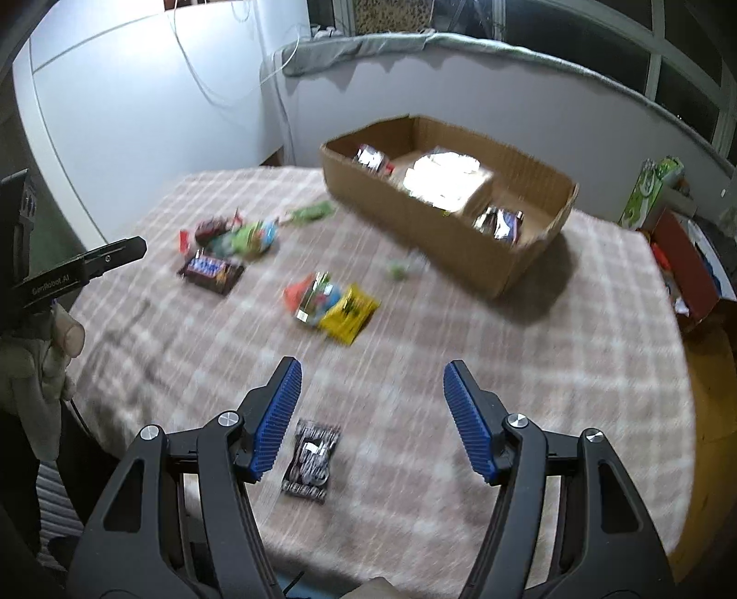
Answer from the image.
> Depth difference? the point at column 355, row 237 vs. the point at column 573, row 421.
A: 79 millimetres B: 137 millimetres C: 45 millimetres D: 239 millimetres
B
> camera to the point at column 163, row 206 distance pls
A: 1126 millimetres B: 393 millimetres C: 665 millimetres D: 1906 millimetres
B
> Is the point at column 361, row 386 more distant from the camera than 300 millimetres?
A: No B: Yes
A
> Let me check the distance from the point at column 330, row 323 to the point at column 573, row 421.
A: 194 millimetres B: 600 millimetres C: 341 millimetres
A
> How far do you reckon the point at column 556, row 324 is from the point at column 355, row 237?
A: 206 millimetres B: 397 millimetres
A
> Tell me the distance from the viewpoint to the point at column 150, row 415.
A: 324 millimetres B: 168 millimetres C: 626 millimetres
B
